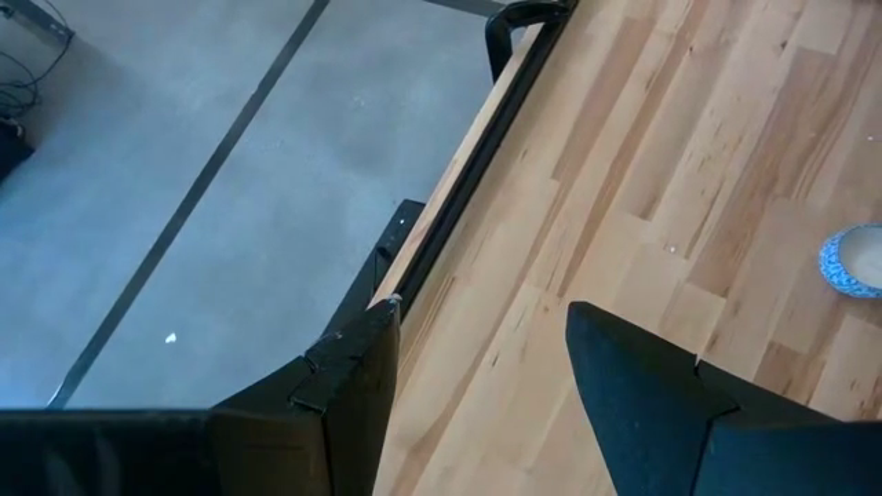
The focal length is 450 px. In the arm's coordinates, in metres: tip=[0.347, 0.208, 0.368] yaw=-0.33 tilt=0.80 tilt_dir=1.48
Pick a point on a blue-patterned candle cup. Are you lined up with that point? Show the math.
Blue-patterned candle cup: at (849, 256)
Spot straight below the gripper: (546, 420)
Gap right in the picture: about 0.270 m
Gap up in the picture: about 0.122 m
Picture right, in the arm's axes = (cos(yaw), sin(yaw)) = (cos(-0.33), sin(-0.33)) = (0.946, -0.324)
Picture up, in the arm's axes = (-sin(yaw), cos(yaw)) = (0.324, 0.946)
Move = gap right * picture right + gap up * picture up = 0.270 * (0.946, -0.324) + 0.122 * (0.324, 0.946) = (0.295, 0.028) m
New position = tip + move = (0.347, 0.208) + (0.295, 0.028) = (0.642, 0.236) m
Distance to move = sqrt(0.295^2 + 0.028^2) = 0.296 m
Lined up (within 0.02 m)? 0.296 >= 0.02, so no
